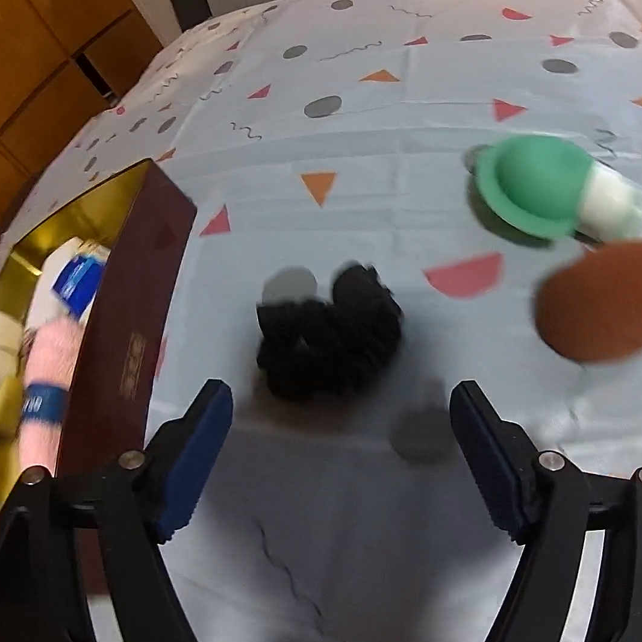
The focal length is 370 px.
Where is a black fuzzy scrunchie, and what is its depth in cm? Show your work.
Location: (328, 332)
Endpoints: (311, 298), (354, 395)
Size in pixels = √((354 - 311)² + (395 - 298)²) = 106 px
True size ≈ 4.4 cm
Depth = focal length × true size / size in pixels = 370 × 4.4 / 106 = 15.4 cm
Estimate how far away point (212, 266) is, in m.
0.22
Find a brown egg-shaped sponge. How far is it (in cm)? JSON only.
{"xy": [614, 308], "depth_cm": 10.7}
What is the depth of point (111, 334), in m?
0.17
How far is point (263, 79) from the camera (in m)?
0.36
